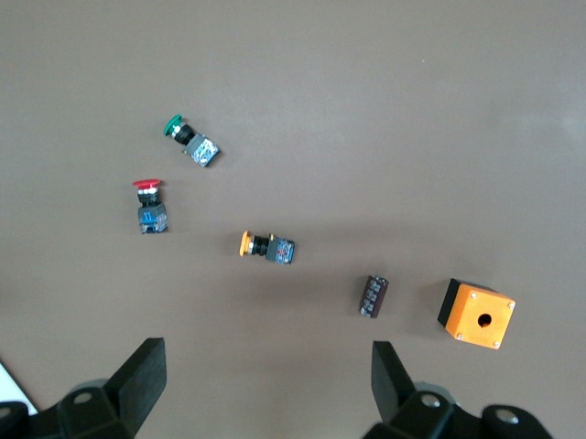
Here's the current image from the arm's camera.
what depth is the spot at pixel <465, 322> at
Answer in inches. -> About 20 inches.
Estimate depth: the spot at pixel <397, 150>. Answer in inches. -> About 21 inches.
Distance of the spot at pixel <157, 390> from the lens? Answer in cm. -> About 14 centimetres.
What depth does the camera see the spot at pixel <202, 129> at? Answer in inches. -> About 21 inches.
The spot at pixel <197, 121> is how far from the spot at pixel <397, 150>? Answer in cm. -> About 31 centimetres.
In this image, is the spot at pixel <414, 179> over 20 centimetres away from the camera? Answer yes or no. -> Yes.
